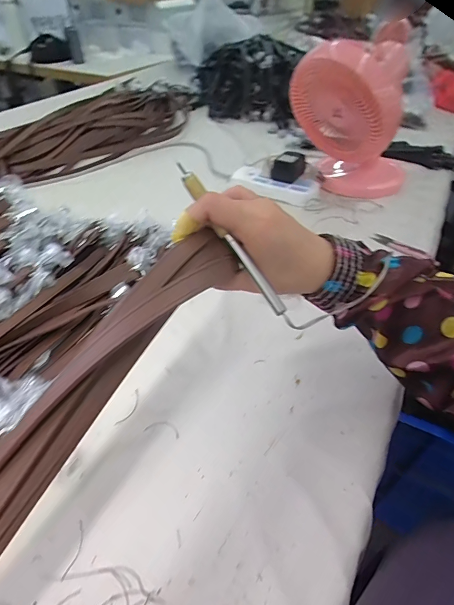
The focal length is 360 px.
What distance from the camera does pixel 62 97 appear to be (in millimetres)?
1135

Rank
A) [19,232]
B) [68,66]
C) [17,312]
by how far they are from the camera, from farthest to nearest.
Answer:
[68,66], [19,232], [17,312]

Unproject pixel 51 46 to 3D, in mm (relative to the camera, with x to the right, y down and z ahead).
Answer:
(-808, -1177, 1668)

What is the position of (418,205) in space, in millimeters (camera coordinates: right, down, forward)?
(346, -176, 656)

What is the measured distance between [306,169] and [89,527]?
0.728m

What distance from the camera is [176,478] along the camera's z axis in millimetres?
345

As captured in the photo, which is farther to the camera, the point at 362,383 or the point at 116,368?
the point at 362,383

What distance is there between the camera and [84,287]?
19.61 inches

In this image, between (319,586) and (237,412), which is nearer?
(319,586)

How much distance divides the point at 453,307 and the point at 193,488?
0.280 m

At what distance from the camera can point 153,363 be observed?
0.442 m

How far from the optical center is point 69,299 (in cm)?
48.0

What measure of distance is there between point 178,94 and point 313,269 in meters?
1.263

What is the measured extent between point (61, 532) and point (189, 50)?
1627 mm

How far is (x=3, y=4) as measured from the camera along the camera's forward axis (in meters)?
1.777

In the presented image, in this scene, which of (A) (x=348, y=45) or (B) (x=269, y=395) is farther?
(A) (x=348, y=45)

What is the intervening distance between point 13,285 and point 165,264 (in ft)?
1.095

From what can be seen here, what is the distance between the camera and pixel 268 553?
0.967 ft

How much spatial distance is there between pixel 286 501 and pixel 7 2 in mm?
2463

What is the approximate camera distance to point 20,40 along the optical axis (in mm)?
1815

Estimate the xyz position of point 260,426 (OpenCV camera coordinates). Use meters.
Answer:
(0.035, 0.131, 0.383)

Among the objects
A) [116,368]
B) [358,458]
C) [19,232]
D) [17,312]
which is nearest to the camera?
[116,368]

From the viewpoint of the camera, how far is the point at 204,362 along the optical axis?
1.466ft
